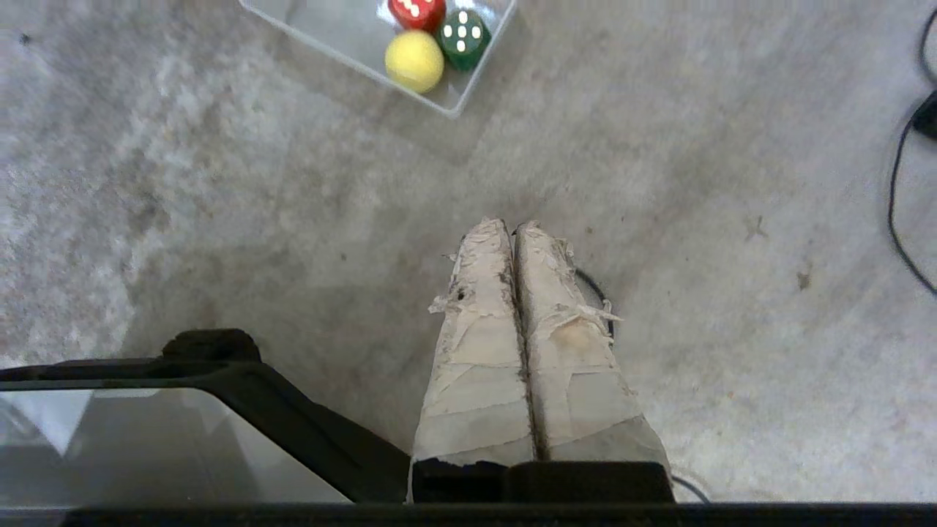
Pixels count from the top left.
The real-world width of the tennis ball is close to 63 mm.
